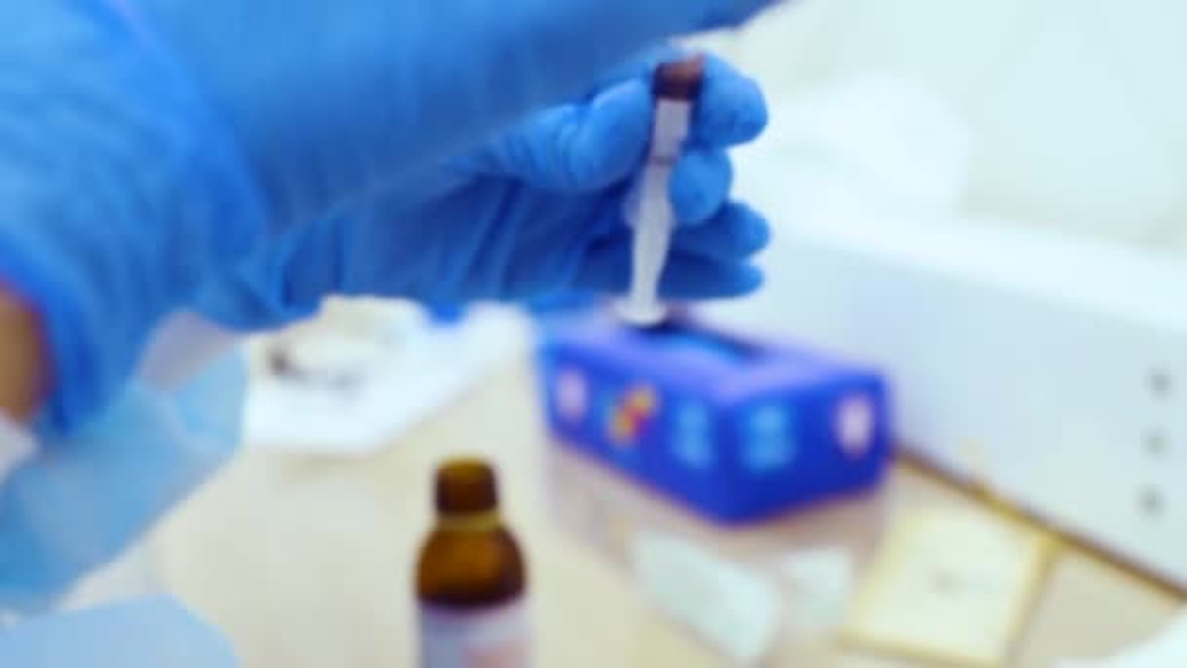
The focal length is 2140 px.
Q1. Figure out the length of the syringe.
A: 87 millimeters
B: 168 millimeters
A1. A

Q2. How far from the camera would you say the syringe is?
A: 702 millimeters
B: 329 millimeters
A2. A

